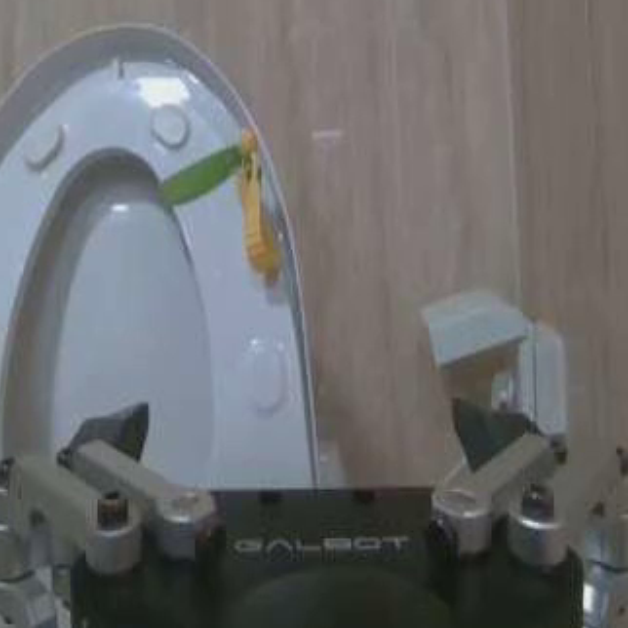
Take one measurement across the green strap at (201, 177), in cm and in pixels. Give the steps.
Physical size ~ 8.1 cm
Endpoints: (163, 198), (241, 156)
Size in the image = sqrt((241 - 163)**2 + (198 - 156)**2) = 89 px
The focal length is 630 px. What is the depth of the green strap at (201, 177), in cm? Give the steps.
Distance from the camera = focal length * physical size / size in the image = 630 * 8.1 / 89 = 57.3 cm
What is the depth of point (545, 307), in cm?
78.2
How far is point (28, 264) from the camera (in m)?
0.62
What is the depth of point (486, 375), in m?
0.83
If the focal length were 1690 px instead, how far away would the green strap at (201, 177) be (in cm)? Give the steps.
Distance from the camera = focal length * physical size / size in the image = 1690 * 8.1 / 89 = 153.8 cm
